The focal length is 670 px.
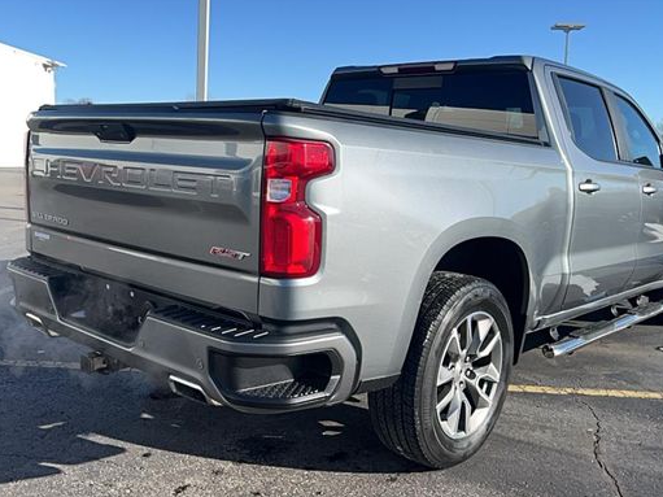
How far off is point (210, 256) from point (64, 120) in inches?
52.0

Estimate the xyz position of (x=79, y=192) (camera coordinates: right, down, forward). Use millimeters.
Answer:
(-1234, -274, 3336)

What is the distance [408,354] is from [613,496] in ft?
3.85

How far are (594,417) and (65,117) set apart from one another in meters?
3.41

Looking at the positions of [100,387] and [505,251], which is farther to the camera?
[100,387]

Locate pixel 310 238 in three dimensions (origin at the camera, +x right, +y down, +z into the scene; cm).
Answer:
(-8, -4, 246)

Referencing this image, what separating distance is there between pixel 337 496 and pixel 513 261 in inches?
59.7

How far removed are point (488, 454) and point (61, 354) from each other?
3.09m

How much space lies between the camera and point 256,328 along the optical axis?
2564 millimetres

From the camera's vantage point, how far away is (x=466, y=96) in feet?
14.1

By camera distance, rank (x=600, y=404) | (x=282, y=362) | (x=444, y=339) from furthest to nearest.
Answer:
(x=600, y=404), (x=444, y=339), (x=282, y=362)

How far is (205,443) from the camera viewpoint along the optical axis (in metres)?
3.54

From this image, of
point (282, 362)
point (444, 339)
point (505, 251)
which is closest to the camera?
point (282, 362)

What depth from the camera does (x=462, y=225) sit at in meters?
3.04

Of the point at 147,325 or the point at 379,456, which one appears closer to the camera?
the point at 147,325

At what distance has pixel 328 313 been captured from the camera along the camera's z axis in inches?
101

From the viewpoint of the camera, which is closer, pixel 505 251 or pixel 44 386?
pixel 505 251

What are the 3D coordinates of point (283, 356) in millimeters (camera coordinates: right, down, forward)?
(-175, 392, 2478)

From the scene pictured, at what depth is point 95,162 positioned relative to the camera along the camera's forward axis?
10.4ft

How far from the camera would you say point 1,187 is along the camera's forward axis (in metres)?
20.7

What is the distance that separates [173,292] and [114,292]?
487 millimetres

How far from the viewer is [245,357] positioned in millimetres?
2493

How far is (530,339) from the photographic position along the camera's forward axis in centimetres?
556
